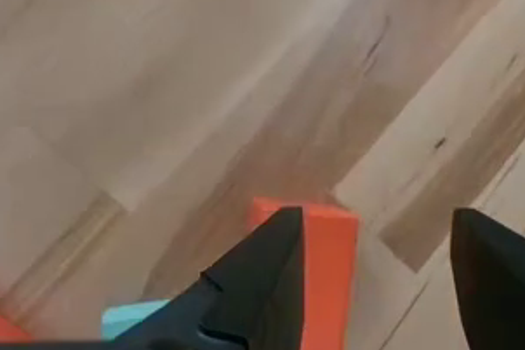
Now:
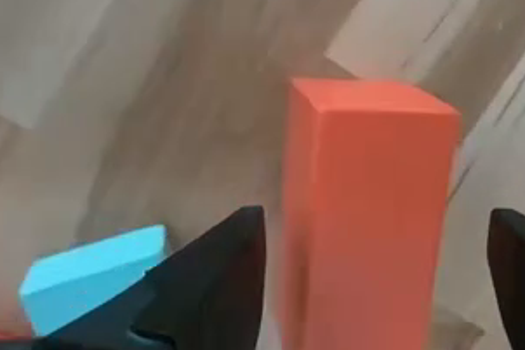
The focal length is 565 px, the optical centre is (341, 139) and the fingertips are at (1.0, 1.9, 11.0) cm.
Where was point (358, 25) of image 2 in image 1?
[356, 176]
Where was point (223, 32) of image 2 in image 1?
[269, 168]
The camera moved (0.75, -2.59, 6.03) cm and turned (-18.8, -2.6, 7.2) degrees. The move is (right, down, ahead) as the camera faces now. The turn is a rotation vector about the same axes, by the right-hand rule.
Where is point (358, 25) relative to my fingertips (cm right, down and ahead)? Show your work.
In image 1: (356, 176)
Lens distortion: small
With the camera's turn undone = (356, 176) rotated by (18.8, 2.6, -7.2) degrees = (375, -17)
Parallax in y = -17 - 25 = -42 px
Pixels from centre = -17 - 139 = -156 px
Depth = (focal length × move down - pixels from centre × move ahead) / parallax = (565 × (-2.59) - (-156) × 6.03) / (-42) = (-1463.35 - (-940.68)) / (-42) = -522.67 / (-42) = 12.4 cm
Right of the camera = (x - centre x) × depth / focal length = (358 - 341) × 12.4 / 565 = 0.4 cm
Down from the camera = (y - centre y) × depth / focal length = (25 - 139) × 12.4 / 565 = -2.5 cm
Offset = (right, down, depth) - fingertips = (0.4, -2.5, 12.4) - (1.0, 1.9, 11.0) = (-0.6, -4.4, 1.4) cm
Between the fingers? no
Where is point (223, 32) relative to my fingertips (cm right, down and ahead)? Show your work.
In image 1: (269, 168)
Lens distortion: small
With the camera's turn undone = (269, 168) rotated by (18.8, 2.6, -7.2) degrees = (285, -13)
Parallax in x = 285 - 223 = 62 px
Pixels from centre = 285 - 341 = -56 px
Depth = (focal length × move right - pixels from centre × move ahead) / parallax = (565 × 0.75 - (-56) × 6.03) / 62 = (423.75 - (-337.68)) / 62 = 761.43 / 62 = 12.3 cm
Right of the camera = (x - centre x) × depth / focal length = (223 - 341) × 12.3 / 565 = -2.6 cm
Down from the camera = (y - centre y) × depth / focal length = (32 - 139) × 12.3 / 565 = -2.3 cm
Offset = (right, down, depth) - fingertips = (-2.6, -2.3, 12.3) - (1.0, 1.9, 11.0) = (-3.6, -4.2, 1.3) cm
Between the fingers? no
